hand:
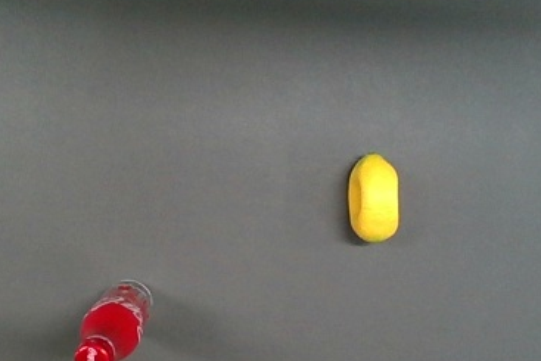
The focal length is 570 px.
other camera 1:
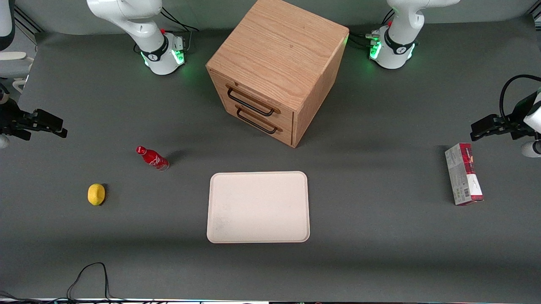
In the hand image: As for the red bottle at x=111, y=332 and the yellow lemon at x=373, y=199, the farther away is the yellow lemon.
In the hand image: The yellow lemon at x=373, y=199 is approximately 53 millimetres in width.
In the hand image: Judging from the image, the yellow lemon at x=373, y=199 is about 88 millimetres long.
